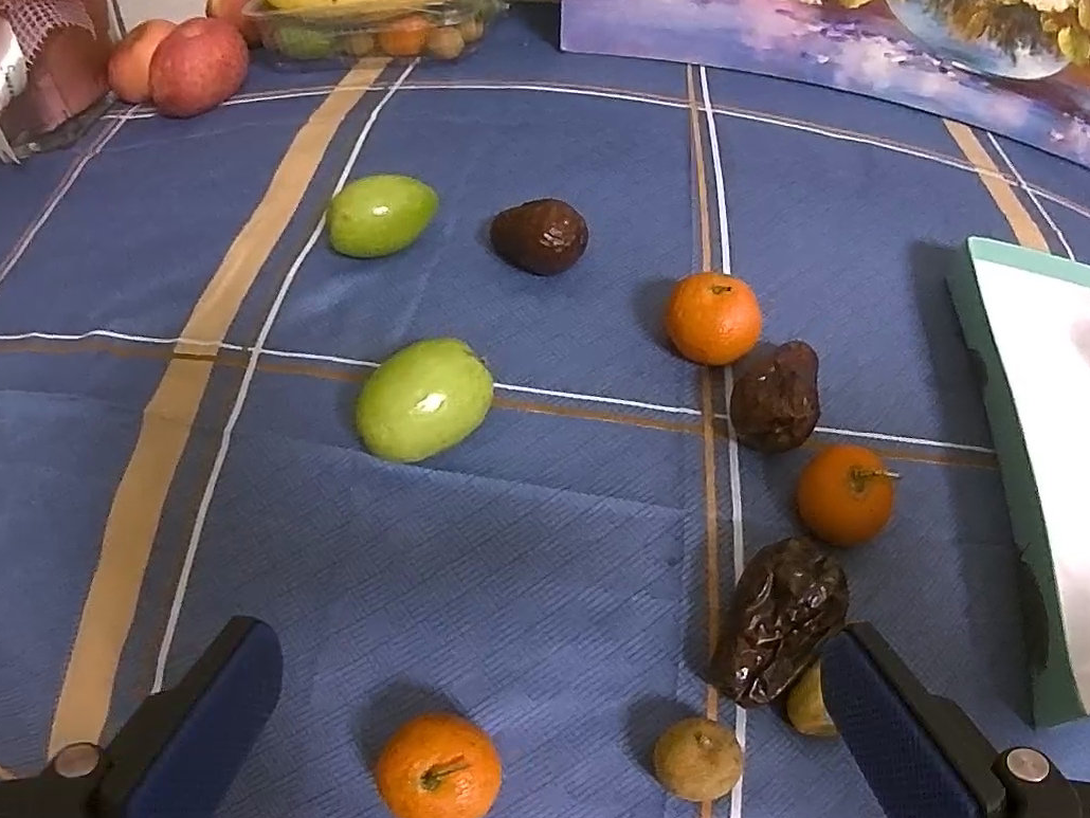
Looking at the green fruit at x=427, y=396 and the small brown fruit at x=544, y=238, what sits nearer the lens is the green fruit.
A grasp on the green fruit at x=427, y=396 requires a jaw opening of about 5 cm.
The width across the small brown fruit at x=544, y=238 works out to 4 cm.
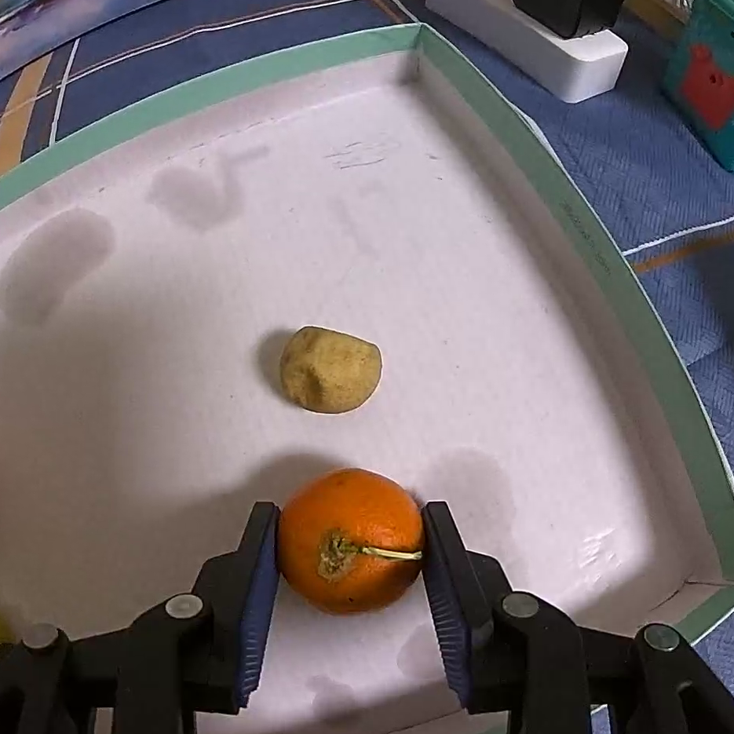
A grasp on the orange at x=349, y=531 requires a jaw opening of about 3 cm.
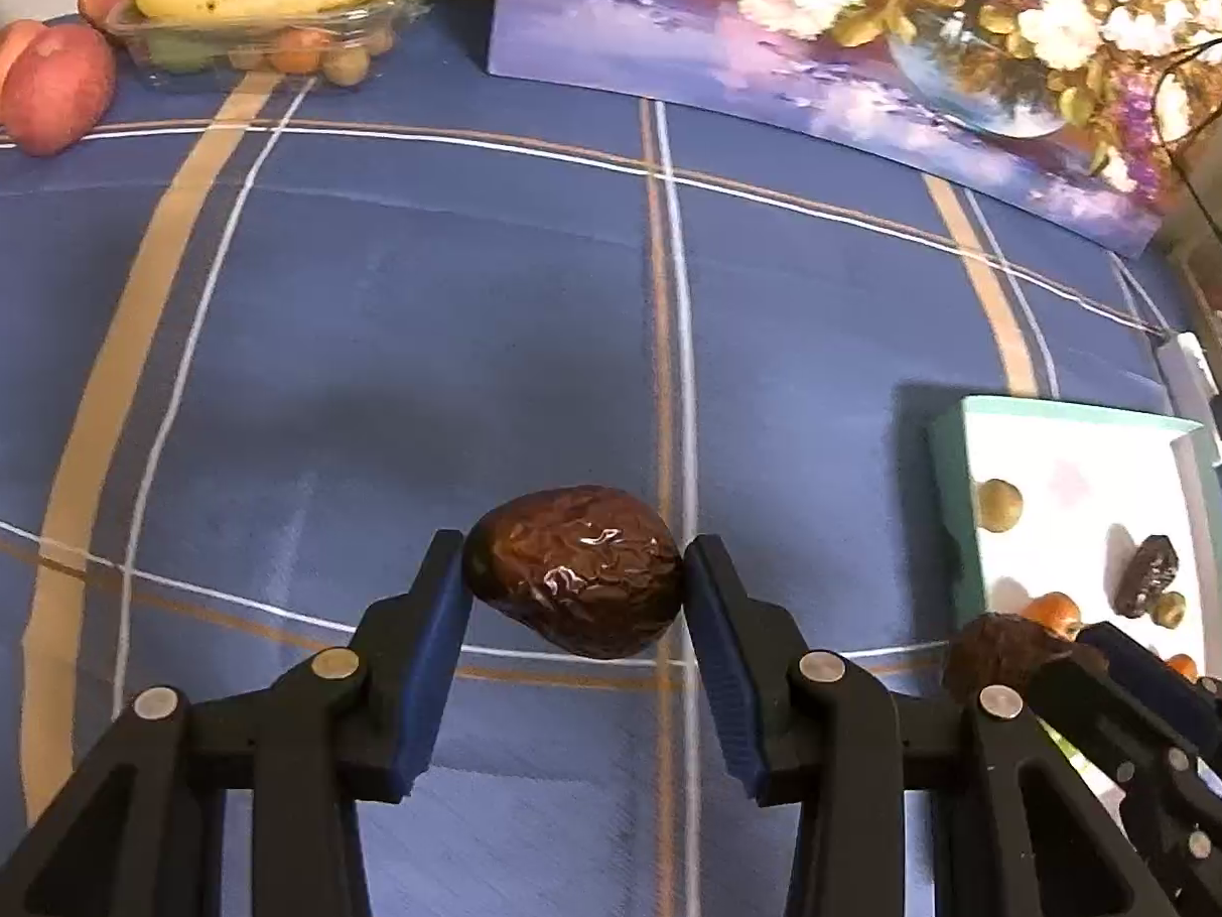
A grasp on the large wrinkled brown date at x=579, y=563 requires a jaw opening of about 4 cm.
